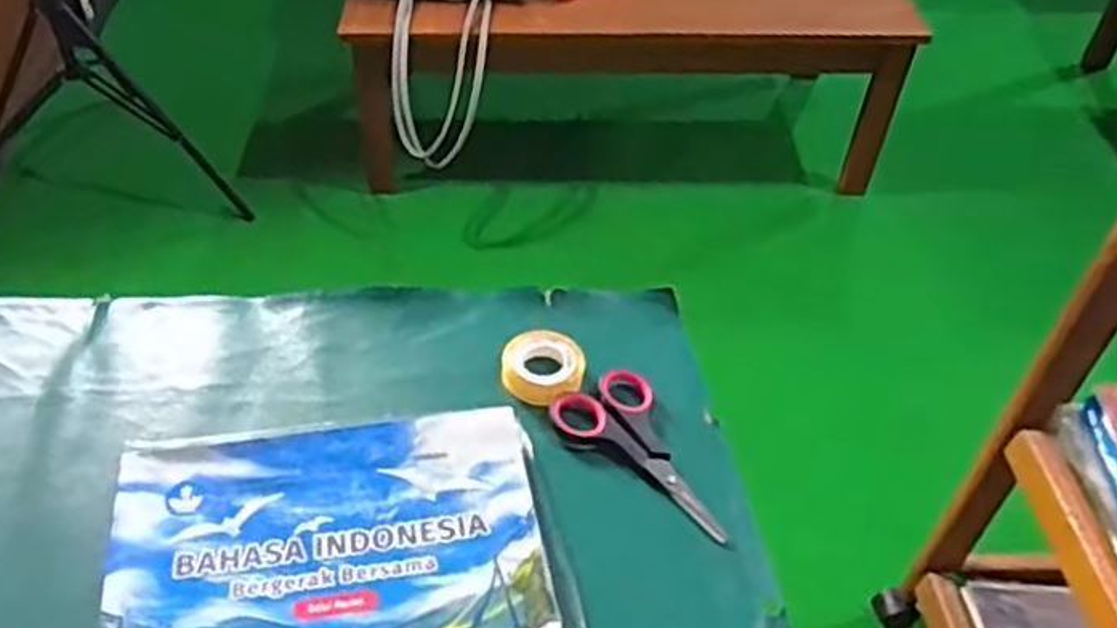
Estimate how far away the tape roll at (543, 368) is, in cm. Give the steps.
Edges: (499, 368), (587, 368)
True size ≈ 5.0 cm
Size in the image = 587 - 499 = 88 px
Focal length ≈ 960 px
Depth = focal length * true size / size in the image = 960 * 5.0 / 88 = 54.5 cm
